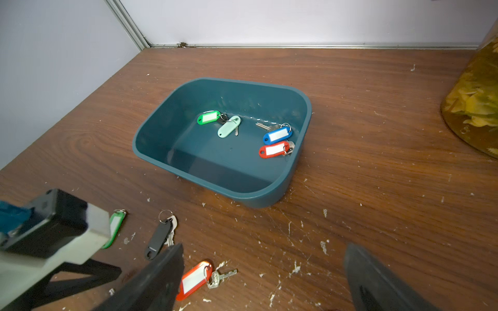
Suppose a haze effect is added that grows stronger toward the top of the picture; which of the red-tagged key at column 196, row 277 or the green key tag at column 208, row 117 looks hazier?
The green key tag.
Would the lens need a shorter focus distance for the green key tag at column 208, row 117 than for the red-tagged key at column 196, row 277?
No.
